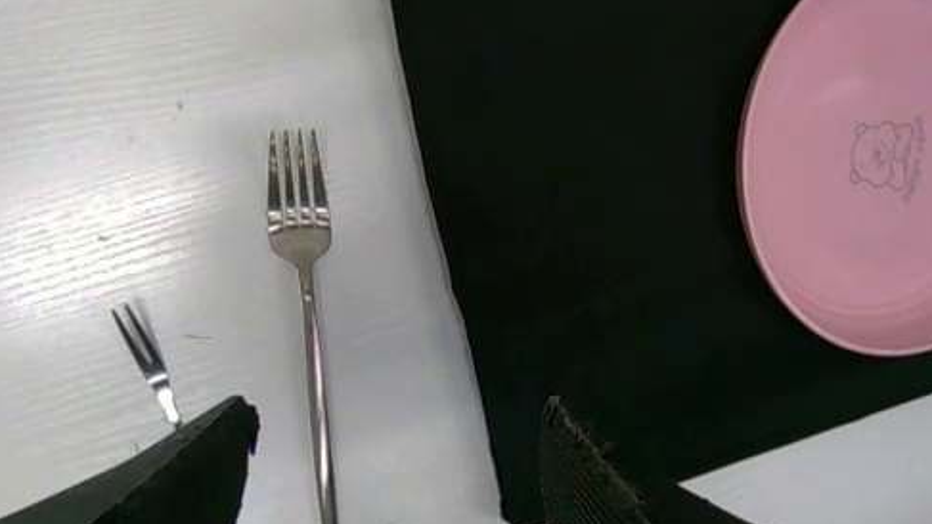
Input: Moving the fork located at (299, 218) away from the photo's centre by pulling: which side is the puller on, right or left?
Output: Left
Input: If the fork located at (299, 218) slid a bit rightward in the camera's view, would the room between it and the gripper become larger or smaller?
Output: Smaller
